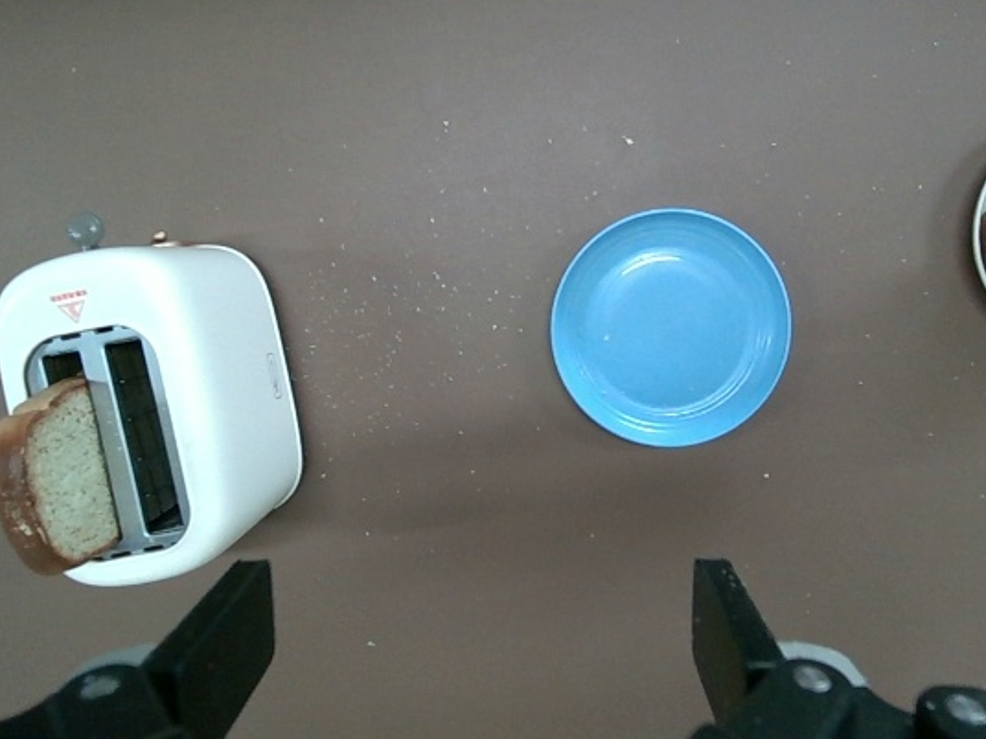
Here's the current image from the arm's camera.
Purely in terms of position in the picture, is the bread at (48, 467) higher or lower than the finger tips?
Higher.
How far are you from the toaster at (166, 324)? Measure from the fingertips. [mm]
368mm.
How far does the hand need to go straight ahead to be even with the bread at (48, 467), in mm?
243mm.
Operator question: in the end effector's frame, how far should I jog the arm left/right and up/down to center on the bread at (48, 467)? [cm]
27.1cm to the left; 5.4cm down.
